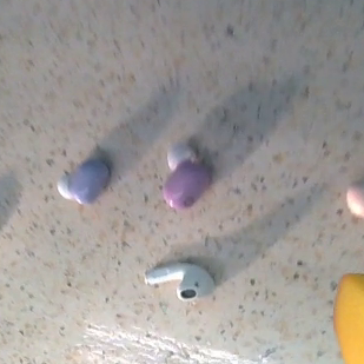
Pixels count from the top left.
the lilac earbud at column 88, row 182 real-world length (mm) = 26
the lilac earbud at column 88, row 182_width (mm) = 16
